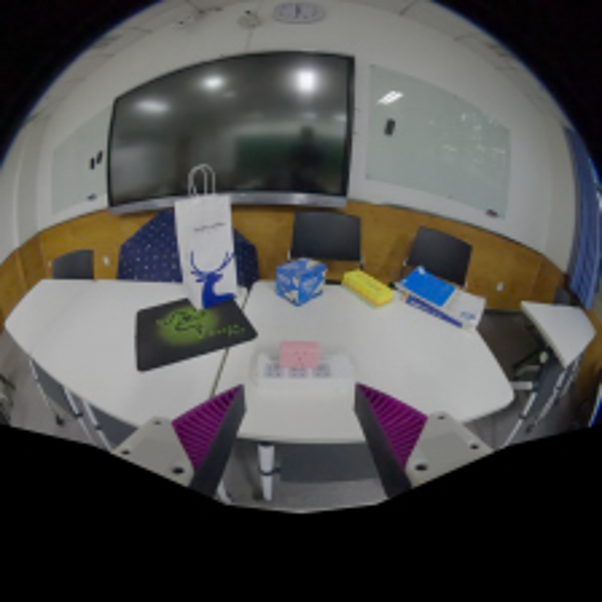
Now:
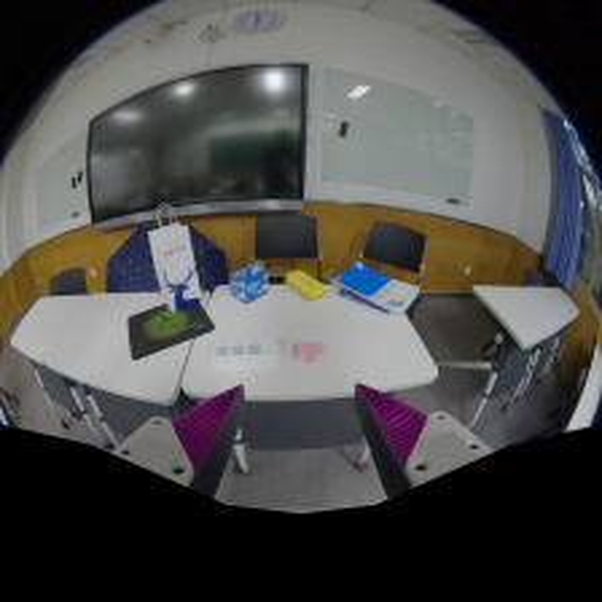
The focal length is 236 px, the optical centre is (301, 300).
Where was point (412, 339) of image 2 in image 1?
[487, 357]
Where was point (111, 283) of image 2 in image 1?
[123, 270]
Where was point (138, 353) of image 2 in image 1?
[147, 362]
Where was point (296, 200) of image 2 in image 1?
[339, 197]
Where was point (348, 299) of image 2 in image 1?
[416, 308]
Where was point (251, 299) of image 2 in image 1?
[303, 301]
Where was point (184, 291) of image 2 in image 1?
[215, 283]
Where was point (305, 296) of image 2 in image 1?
[370, 302]
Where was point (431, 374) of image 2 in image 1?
[506, 398]
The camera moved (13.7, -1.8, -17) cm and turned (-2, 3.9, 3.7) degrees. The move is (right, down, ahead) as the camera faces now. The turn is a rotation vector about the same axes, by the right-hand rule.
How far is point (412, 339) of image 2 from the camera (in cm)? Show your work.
In image 1: (487, 357)
Lens distortion: too large to triangulate
Depth ~ 69.5 cm
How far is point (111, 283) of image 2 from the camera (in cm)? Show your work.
In image 1: (123, 270)
Lens distortion: too large to triangulate
Depth ~ 108.1 cm
